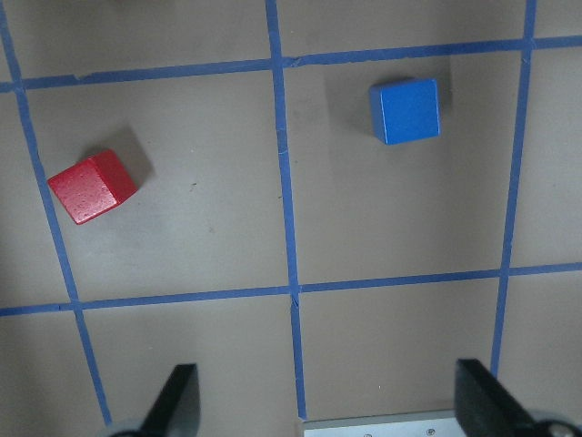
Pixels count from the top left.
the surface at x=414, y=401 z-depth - 52.8 cm
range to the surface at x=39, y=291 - 46.2 cm
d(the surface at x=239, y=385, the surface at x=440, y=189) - 32.7 cm
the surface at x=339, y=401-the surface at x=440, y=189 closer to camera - the surface at x=440, y=189
